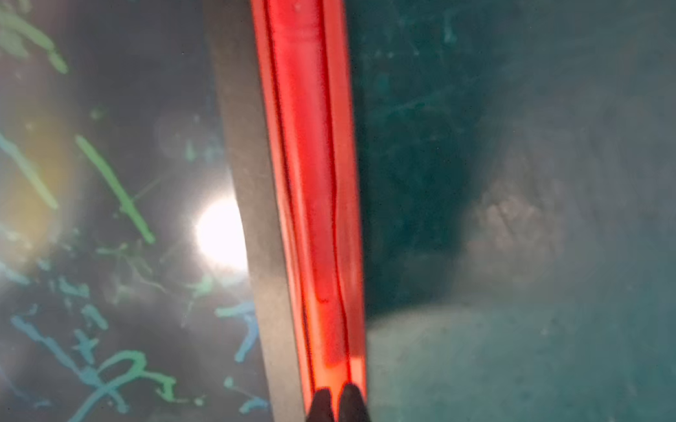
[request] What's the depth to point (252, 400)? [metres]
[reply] Looks like 0.119 metres.
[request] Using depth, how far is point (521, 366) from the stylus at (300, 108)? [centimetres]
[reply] 8.0 centimetres
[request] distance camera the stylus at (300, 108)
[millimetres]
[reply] I'd say 78 millimetres.
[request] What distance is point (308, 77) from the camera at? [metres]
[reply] I'd say 0.075 metres.
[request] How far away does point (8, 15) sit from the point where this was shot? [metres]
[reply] It's 0.077 metres away.
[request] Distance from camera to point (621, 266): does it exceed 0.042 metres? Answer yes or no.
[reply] Yes
